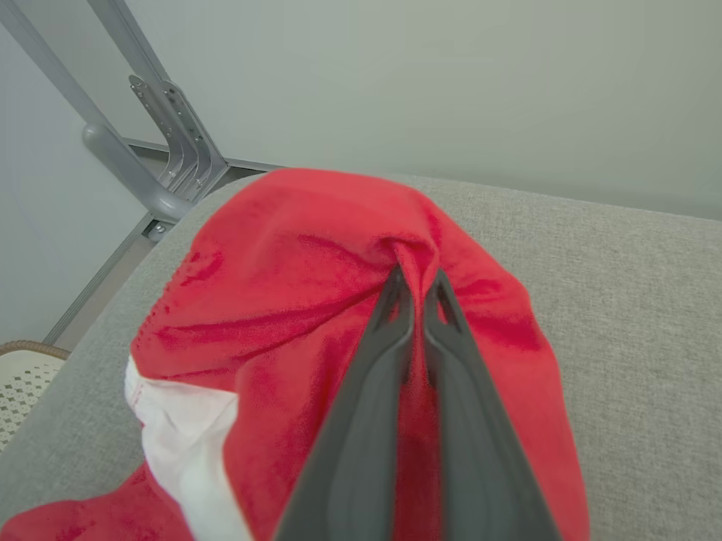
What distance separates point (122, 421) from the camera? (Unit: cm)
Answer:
17.0 cm
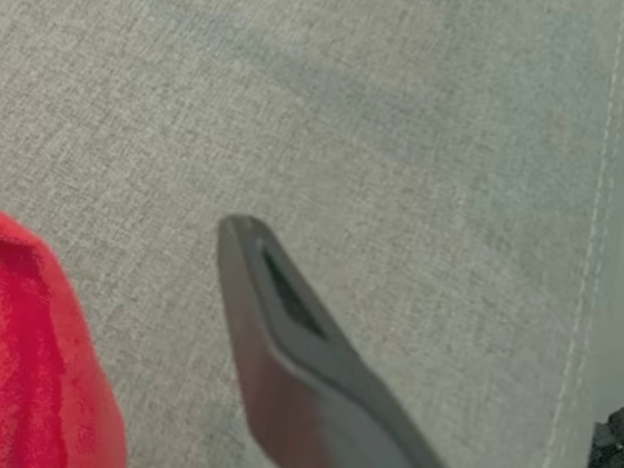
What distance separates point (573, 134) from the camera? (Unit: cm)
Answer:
24.8 cm
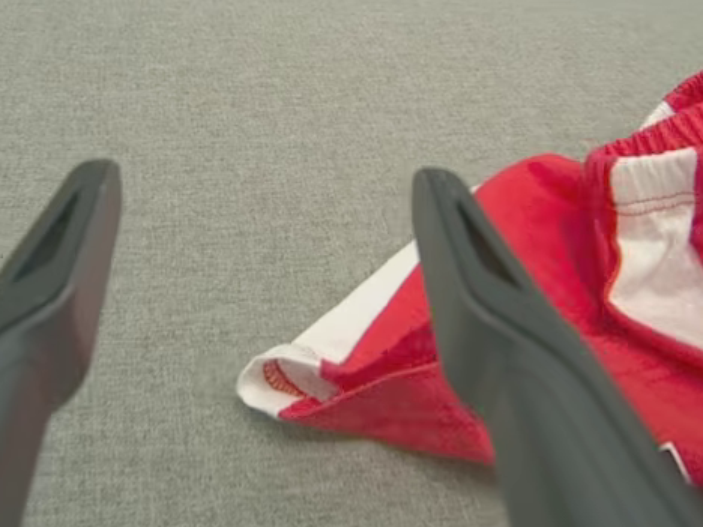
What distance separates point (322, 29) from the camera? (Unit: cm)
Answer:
36.2 cm
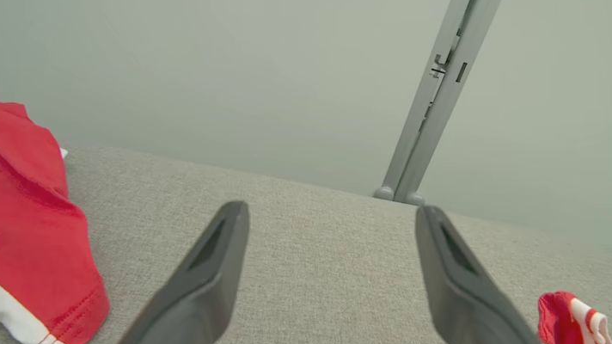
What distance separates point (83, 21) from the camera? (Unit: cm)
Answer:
64.9 cm
